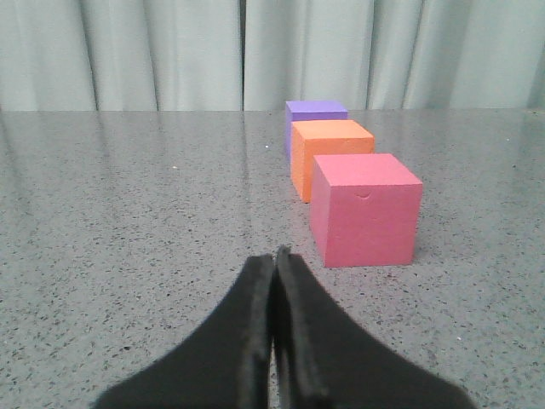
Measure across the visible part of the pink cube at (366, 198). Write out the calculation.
Physical size ≈ 8.1 cm
Endpoints: (366, 154), (366, 265)
Size in pixels = 265 - 154 = 111 px
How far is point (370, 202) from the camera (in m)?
0.265
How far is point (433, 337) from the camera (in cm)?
22.4
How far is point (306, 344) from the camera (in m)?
0.073
